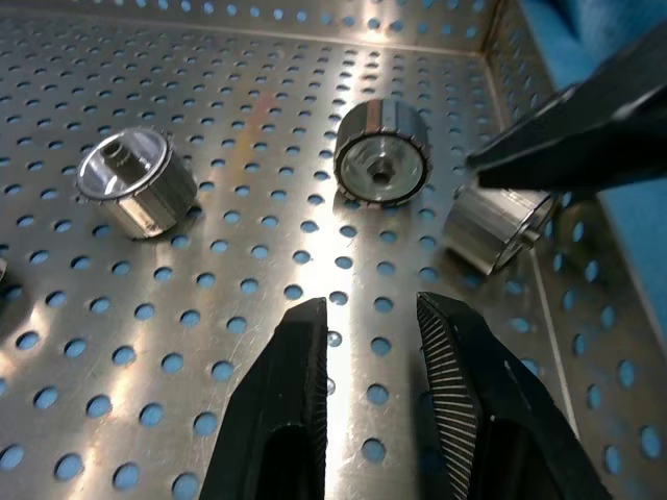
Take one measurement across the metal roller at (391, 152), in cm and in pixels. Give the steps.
Actual span ≈ 3.6 cm
Edges: (336, 152), (428, 152)
Span in the image = 428 − 336 = 92 px
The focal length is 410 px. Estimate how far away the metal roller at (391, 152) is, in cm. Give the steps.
Distance = focal length × actual span / span in the image = 410 × 3.6 / 92 = 16.0 cm
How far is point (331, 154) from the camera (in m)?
0.200
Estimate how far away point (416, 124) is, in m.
0.162
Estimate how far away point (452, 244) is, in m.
0.154
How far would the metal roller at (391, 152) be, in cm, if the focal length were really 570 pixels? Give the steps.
Distance = focal length × actual span / span in the image = 570 × 3.6 / 92 = 22.3 cm
